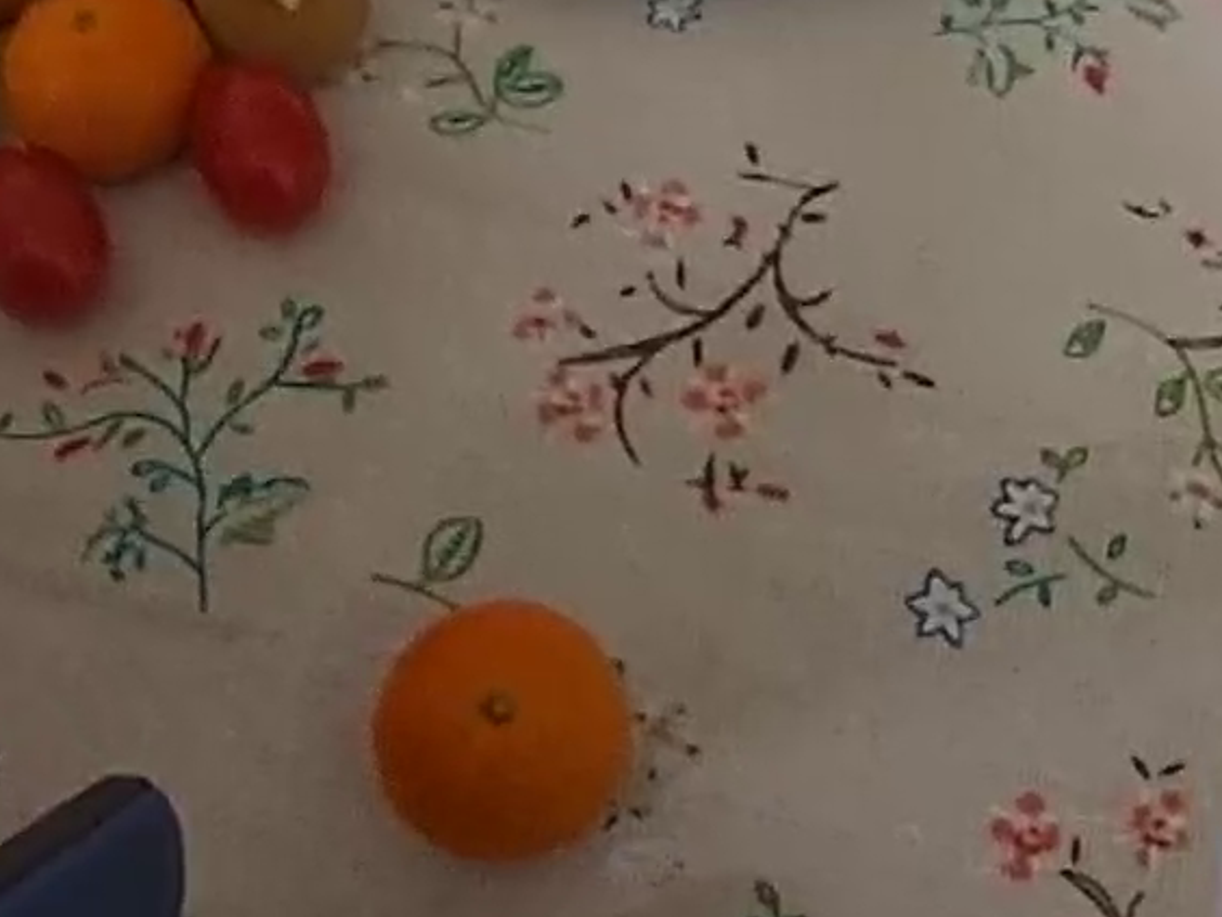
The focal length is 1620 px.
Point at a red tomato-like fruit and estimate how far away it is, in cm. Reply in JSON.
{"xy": [33, 235], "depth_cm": 21.3}
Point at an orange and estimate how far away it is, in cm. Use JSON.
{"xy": [503, 714], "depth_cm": 17.4}
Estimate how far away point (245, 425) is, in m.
0.21
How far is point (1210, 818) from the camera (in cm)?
19.8
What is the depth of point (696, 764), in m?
0.20
